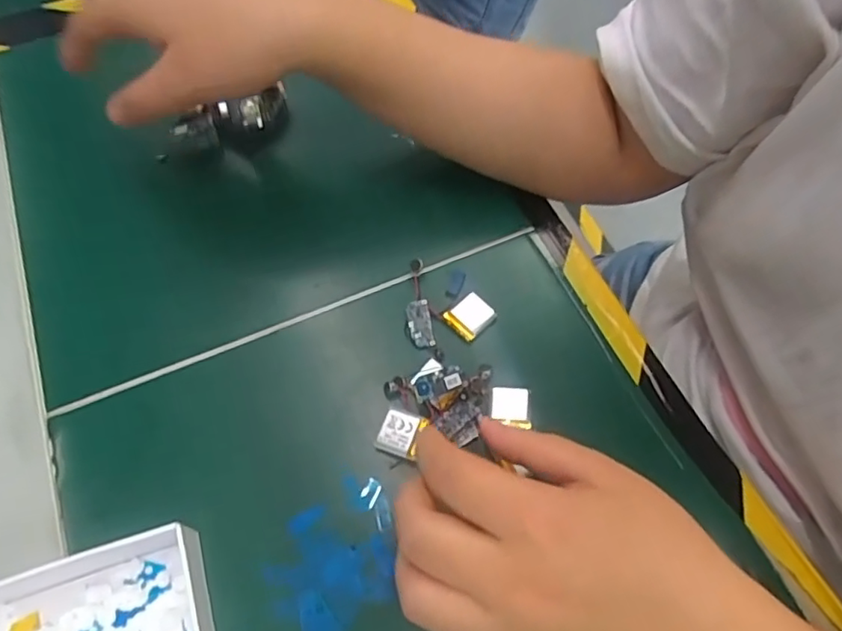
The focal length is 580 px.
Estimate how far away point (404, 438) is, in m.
0.280
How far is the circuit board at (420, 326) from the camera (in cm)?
31.7
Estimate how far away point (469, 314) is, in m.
0.315
